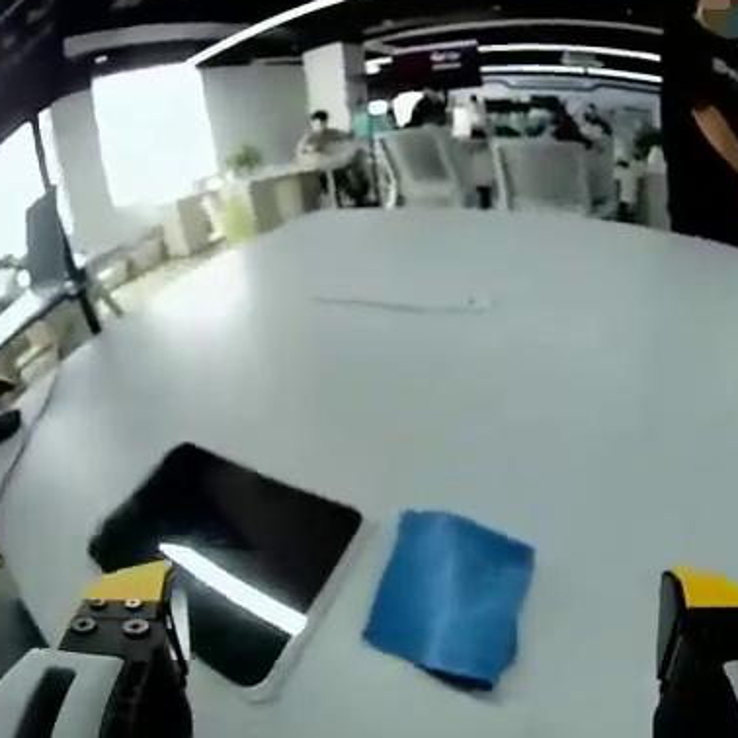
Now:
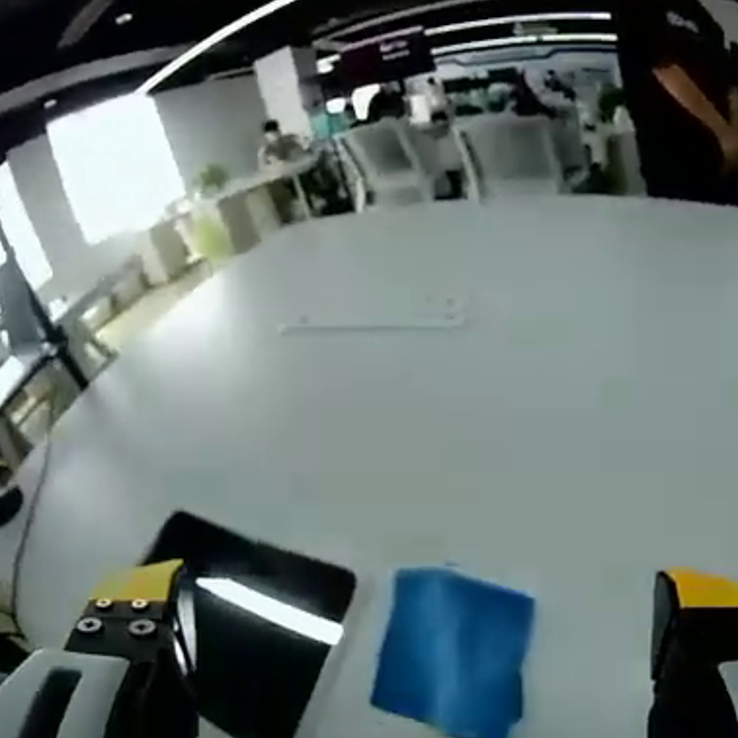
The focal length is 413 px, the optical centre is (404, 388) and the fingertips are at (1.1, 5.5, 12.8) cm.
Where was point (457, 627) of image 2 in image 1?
[457, 567]
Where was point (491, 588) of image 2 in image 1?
[494, 534]
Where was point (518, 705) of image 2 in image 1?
[511, 648]
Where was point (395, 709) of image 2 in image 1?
[387, 646]
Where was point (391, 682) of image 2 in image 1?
[385, 618]
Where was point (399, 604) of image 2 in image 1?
[401, 542]
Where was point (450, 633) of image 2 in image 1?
[449, 571]
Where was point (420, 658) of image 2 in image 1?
[417, 596]
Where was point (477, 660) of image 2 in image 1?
[474, 600]
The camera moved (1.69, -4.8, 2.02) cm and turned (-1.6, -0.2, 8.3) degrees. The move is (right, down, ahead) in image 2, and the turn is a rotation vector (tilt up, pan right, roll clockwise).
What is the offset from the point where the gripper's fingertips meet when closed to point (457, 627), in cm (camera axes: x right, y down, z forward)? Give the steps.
In image 1: (457, 567)
Lens distortion: too large to triangulate
Estimated depth ≈ 22.0 cm
Right of the camera ≈ 3.3 cm
Down from the camera ≈ 14.7 cm
From the fingertips = (right, down, depth) - fingertips = (3.3, 14.7, 22.0) - (1.1, 5.5, 12.8) = (2.2, 9.2, 9.2) cm
Between the fingers? no
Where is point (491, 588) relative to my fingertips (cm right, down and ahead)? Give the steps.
In image 1: (494, 534)
Lens distortion: too large to triangulate
Estimated depth ≈ 23.8 cm
Right of the camera ≈ 5.6 cm
Down from the camera ≈ 12.9 cm
From the fingertips = (right, down, depth) - fingertips = (5.6, 12.9, 23.8) - (1.1, 5.5, 12.8) = (4.5, 7.4, 11.0) cm
Between the fingers? no
